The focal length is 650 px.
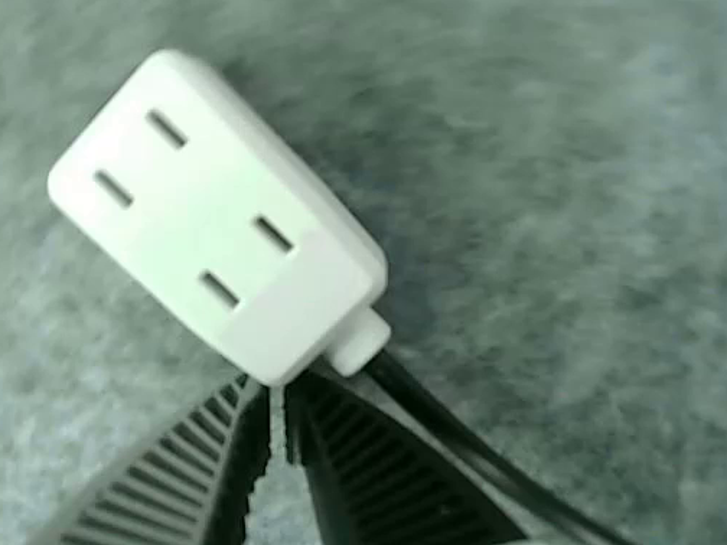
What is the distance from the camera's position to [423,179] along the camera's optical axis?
3.88 inches

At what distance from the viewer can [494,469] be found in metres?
0.117

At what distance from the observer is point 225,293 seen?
0.323 feet

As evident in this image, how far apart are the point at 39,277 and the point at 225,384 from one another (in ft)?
0.113

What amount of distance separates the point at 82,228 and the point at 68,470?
5.1 centimetres

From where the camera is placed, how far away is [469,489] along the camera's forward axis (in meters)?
0.089

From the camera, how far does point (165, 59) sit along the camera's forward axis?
8.9cm

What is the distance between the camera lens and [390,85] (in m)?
0.093

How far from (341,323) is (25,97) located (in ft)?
0.186

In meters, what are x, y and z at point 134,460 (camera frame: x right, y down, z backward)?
(-0.034, 0.028, -0.096)

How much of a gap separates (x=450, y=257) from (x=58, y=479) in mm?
82

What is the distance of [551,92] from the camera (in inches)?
3.72

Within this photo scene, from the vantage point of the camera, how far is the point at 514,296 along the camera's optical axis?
0.349 feet

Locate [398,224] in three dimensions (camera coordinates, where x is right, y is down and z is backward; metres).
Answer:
(0.005, -0.007, -0.101)

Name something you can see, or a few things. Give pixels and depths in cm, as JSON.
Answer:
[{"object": "white outlet block", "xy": [214, 225], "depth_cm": 9.5}]
